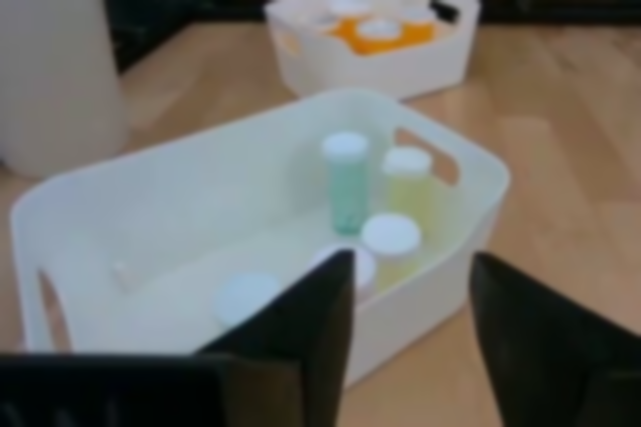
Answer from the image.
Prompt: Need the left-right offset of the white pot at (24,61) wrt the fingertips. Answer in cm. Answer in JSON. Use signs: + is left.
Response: {"left_cm": 24.8}

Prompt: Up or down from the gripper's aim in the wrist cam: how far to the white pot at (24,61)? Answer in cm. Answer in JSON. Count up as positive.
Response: {"up_cm": 4.0}

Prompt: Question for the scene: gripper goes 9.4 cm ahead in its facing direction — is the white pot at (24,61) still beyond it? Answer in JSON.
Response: {"value": true}

